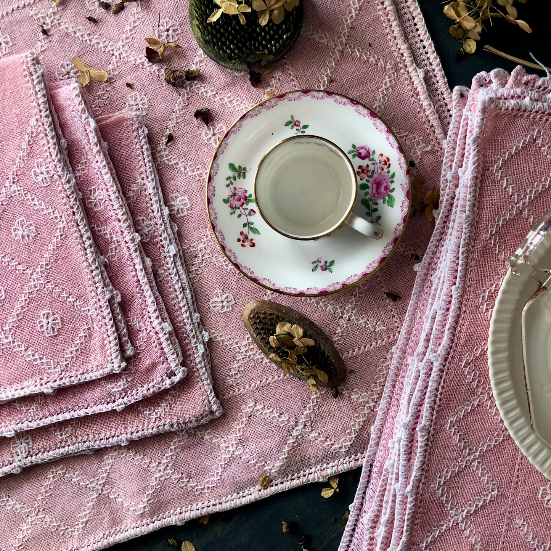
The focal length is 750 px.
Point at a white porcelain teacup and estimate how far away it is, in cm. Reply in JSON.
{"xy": [308, 189], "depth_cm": 42.9}
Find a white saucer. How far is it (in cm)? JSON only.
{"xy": [327, 251], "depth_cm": 43.4}
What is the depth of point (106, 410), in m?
0.441
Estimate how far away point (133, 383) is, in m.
0.442
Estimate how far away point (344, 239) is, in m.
0.433
